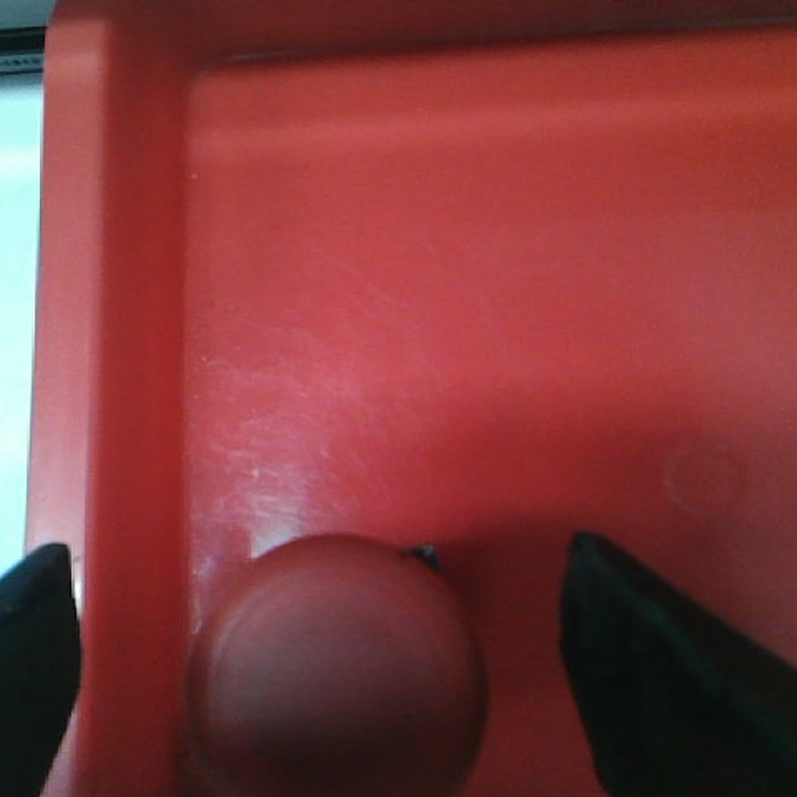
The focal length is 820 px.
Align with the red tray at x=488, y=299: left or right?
Right
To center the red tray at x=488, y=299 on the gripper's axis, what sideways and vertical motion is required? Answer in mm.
36 mm right and 22 mm up
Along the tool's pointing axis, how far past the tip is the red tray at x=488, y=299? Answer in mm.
About 86 mm
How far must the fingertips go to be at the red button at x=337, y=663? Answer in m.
About 0.015 m
